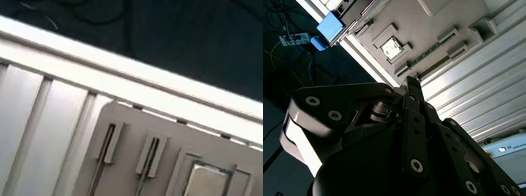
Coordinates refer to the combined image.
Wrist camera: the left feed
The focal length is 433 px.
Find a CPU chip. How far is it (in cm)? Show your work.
Position in the image: (202, 185)
Endpoints: (187, 182), (224, 193)
Apparent span = √((224 - 187)² + (193 - 182)²) = 39 px
True span ≈ 3.3 cm
Depth = focal length × true span / apparent span = 433 × 3.3 / 39 = 36.6 cm
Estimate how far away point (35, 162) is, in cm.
36.3
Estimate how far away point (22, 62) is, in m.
0.368
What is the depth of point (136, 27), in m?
1.195
